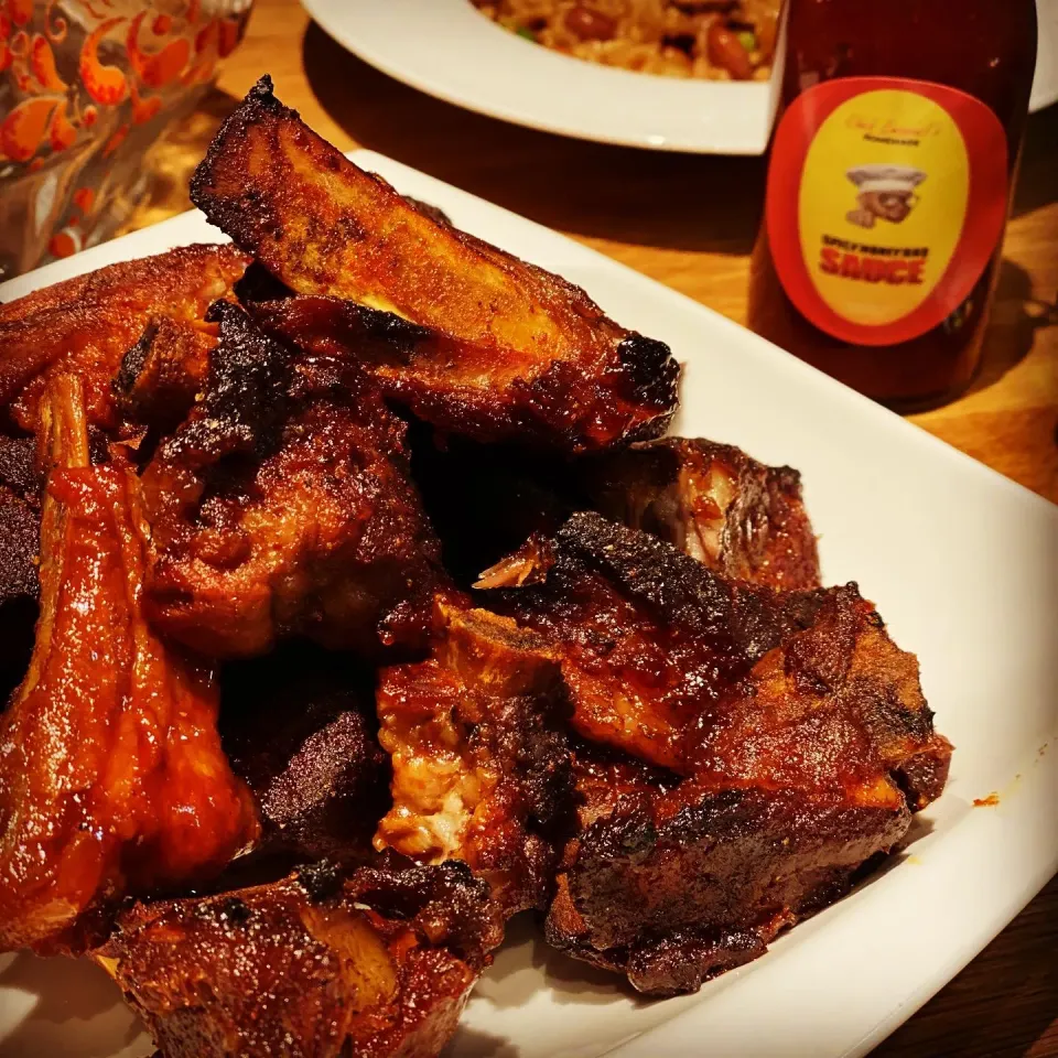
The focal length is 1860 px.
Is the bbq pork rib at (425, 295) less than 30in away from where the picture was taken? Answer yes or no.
Yes.
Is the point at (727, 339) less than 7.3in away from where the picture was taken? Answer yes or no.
No.
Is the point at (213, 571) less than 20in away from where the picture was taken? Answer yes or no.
Yes.
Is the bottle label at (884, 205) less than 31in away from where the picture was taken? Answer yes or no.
Yes.
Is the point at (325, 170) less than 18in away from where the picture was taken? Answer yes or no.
Yes.
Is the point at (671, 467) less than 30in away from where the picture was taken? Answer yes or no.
Yes.
